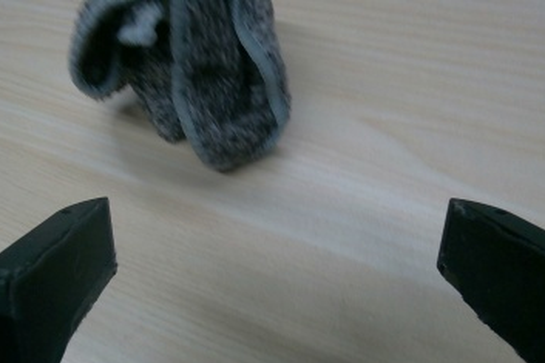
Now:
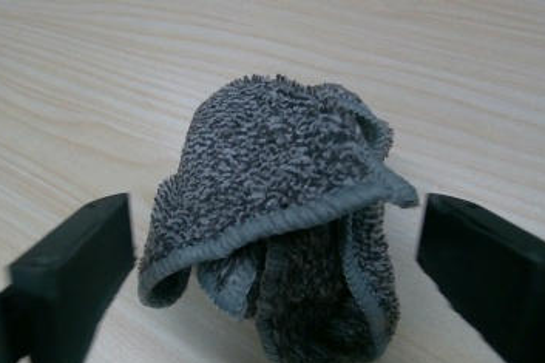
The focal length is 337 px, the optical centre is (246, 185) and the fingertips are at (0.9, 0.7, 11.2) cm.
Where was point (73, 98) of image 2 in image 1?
[6, 10]
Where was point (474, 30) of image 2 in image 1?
out of view
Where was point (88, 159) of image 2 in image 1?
[25, 53]
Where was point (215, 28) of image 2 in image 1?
out of view
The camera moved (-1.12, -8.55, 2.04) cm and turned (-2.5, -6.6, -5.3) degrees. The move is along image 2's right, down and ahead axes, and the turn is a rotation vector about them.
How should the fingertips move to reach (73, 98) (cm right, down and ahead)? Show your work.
Same point in image 1: (6, 10)
Lens distortion: small
Without the rotation = (6, 10) rotated by (2.5, 6.6, 5.3) degrees = (72, -15)
Disparity in y = -15 - 98 = -113 px
Pixels from centre = -15 - 185 = -200 px
Depth = (focal length * move down - pixels from centre * move ahead) / disparity = (337 * (-8.55) - (-200) * 2.04) / (-113) = (-2881.35 - (-408)) / (-113) = -2473.35 / (-113) = 21.9 cm
Right of the camera: about -11.4 cm
Down from the camera: about -5.7 cm
From the fingertips = (right, down, depth) - fingertips = (-11.4, -5.7, 21.9) - (0.9, 0.7, 11.2) = (-12.3, -6.4, 10.7) cm
Between the fingers? no
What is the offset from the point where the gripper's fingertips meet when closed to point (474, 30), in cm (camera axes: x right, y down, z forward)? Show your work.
Same point in image 1: out of view, so can't triangulate
Depth by eye: about 19.7 cm
Right of the camera: about 13.5 cm
Down from the camera: about -9.2 cm
From the fingertips = (right, down, depth) - fingertips = (13.5, -9.2, 19.7) - (0.9, 0.7, 11.2) = (12.6, -9.9, 8.5) cm
Between the fingers? no
